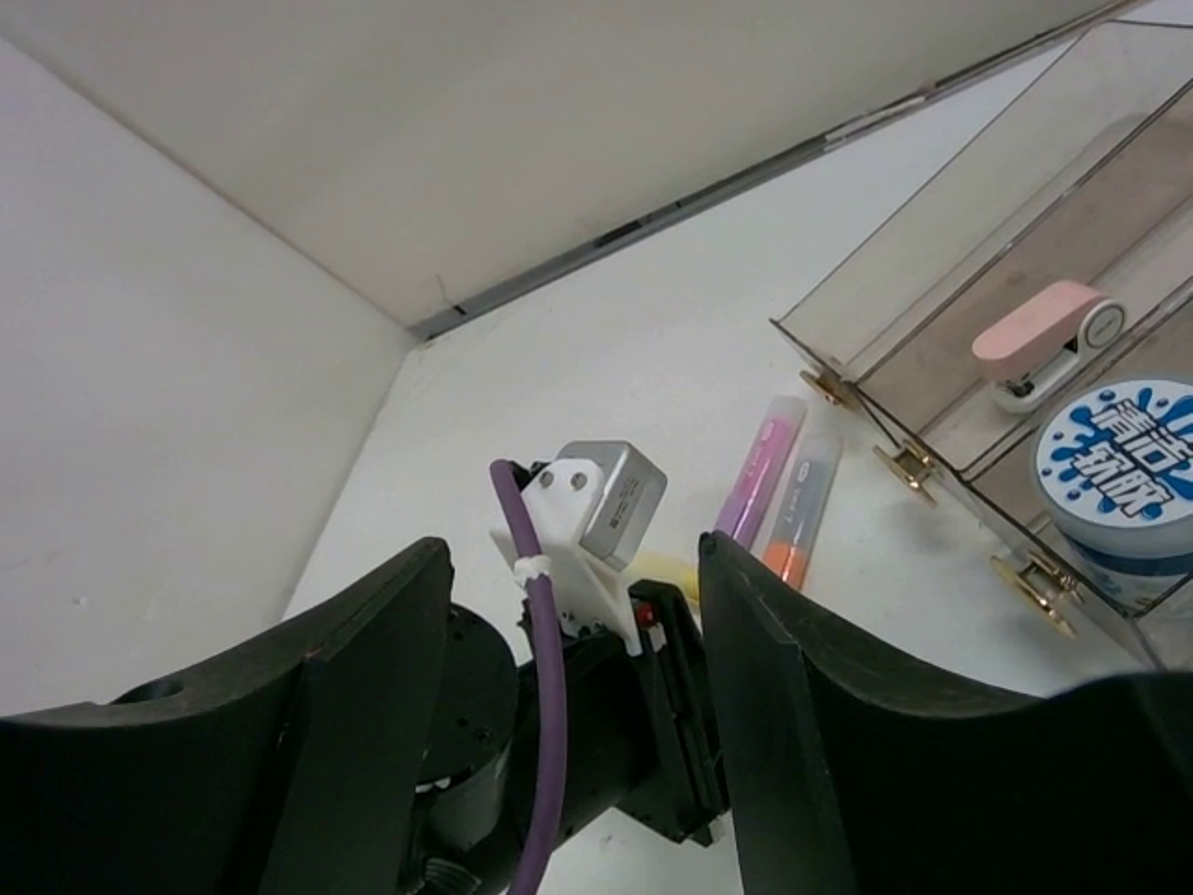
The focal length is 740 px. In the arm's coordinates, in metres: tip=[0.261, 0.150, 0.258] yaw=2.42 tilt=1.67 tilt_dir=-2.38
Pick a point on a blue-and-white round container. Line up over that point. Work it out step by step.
Blue-and-white round container: at (1111, 470)
Where the gripper would land: (1000, 852)
Error right in the picture ≈ 0.097 m
Error up in the picture ≈ 0.079 m
Picture right, in the arm's axes = (cos(yaw), sin(yaw)) = (cos(2.42), sin(2.42)) = (-0.751, 0.661)
Picture up, in the arm's axes = (-sin(yaw), cos(yaw)) = (-0.661, -0.751)
Move = error right × picture right + error up × picture up = 0.097 × (-0.751, 0.661) + 0.079 × (-0.661, -0.751) = (-0.125, 0.005) m
New position = tip + move = (0.261, 0.150) + (-0.125, 0.005) = (0.136, 0.155) m
Distance to move = √((-0.125)² + 0.005²) = 0.125 m
Already lined up (within 0.02 m)? 0.125 ≥ 0.02, so no
